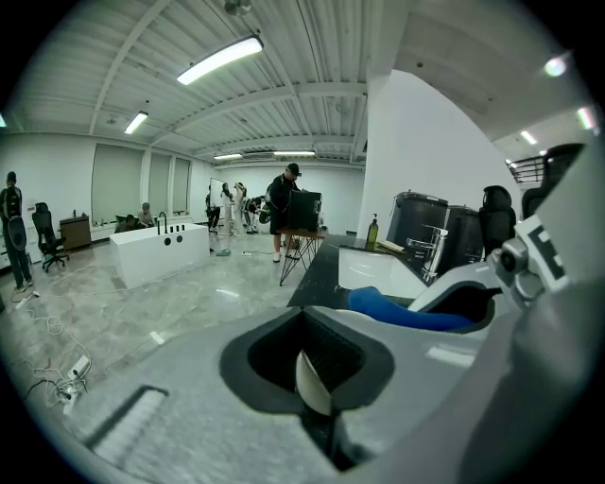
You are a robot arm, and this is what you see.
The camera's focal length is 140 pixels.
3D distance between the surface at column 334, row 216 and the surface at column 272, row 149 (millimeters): 2969
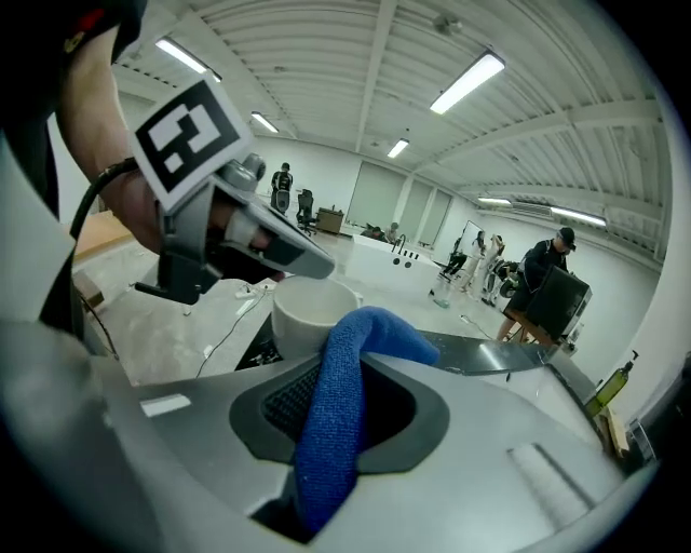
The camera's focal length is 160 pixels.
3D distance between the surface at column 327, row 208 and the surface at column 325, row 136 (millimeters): 2130
